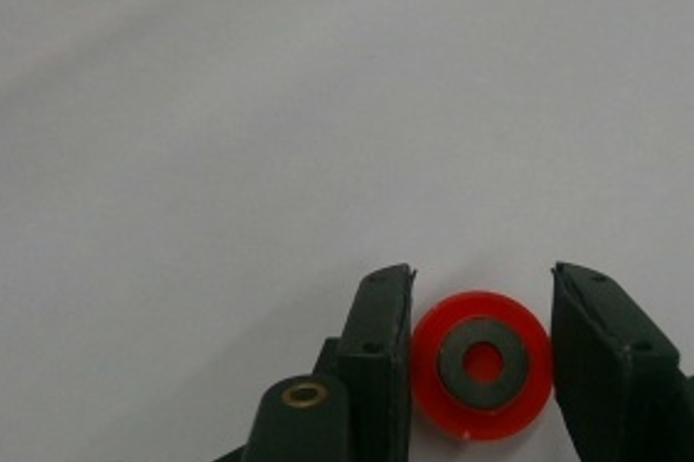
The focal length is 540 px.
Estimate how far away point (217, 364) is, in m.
0.114
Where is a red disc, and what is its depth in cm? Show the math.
Position in the image: (471, 423)
Edge pixels: (481, 293), (481, 438)
Size in pixels = 438 - 293 = 145 px
Actual size ≈ 2.4 cm
Distance = focal length * actual size / size in pixels = 540 * 2.4 / 145 = 8.9 cm
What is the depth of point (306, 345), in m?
0.117
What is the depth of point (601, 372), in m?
0.075
